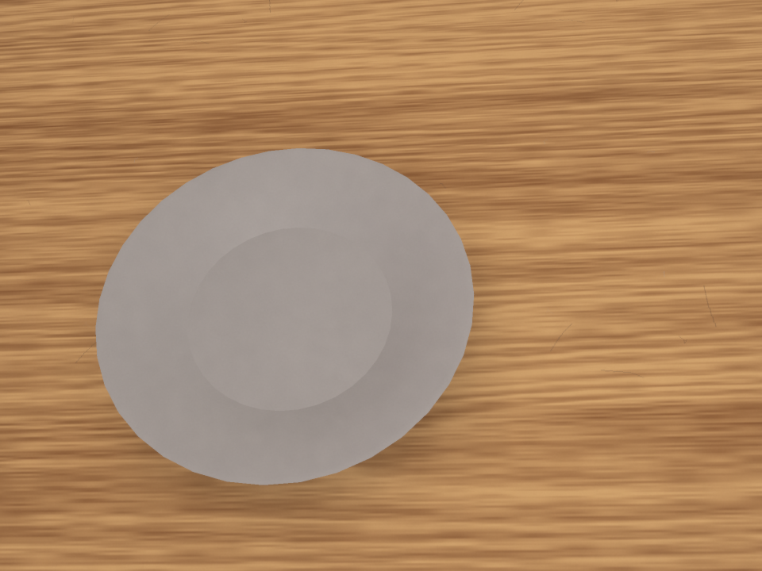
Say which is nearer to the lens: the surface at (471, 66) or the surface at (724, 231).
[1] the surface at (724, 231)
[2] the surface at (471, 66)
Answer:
1
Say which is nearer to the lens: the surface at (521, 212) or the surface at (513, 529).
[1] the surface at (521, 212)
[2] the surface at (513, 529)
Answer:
2
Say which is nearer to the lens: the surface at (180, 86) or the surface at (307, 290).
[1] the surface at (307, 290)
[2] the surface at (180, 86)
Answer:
1
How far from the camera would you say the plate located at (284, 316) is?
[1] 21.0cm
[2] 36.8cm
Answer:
2
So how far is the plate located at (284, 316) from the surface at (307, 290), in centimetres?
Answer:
1.7cm
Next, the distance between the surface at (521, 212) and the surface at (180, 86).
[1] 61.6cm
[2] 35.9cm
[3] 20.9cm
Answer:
3
